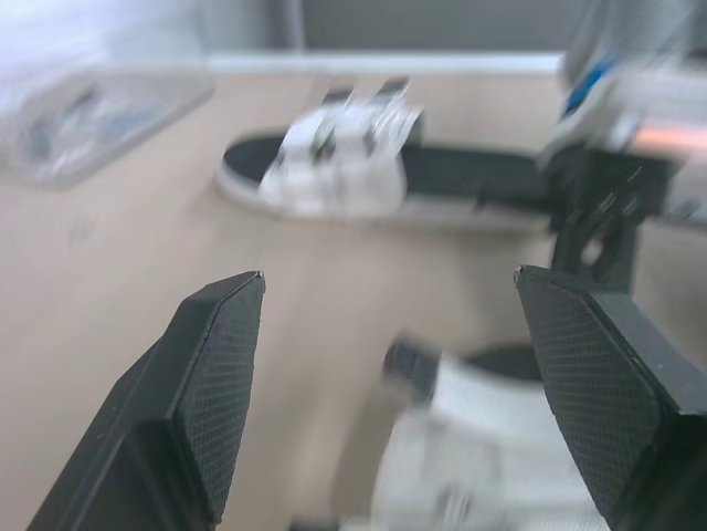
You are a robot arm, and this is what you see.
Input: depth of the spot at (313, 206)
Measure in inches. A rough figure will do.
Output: 12 inches.
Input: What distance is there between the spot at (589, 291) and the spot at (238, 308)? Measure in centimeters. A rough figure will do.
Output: 6 centimeters.
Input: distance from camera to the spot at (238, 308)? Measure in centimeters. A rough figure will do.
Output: 8 centimeters.
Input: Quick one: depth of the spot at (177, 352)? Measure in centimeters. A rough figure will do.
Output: 6 centimeters.
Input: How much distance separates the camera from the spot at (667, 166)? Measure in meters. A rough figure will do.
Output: 0.18 meters.
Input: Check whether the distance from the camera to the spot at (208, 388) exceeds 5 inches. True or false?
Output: False.
